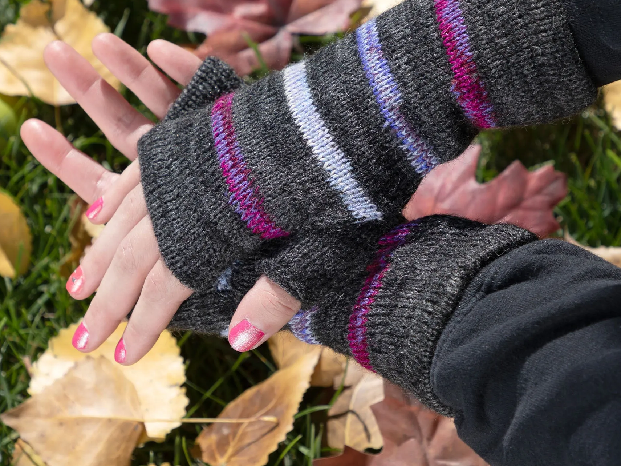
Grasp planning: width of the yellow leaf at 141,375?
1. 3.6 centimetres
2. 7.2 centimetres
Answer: 2
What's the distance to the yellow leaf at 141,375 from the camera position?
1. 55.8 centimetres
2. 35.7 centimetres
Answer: 1
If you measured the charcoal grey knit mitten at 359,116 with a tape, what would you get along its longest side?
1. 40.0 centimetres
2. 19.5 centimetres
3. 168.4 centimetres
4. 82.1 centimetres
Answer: 2
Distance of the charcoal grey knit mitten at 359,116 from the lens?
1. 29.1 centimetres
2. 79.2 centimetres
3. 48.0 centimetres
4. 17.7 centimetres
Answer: 3
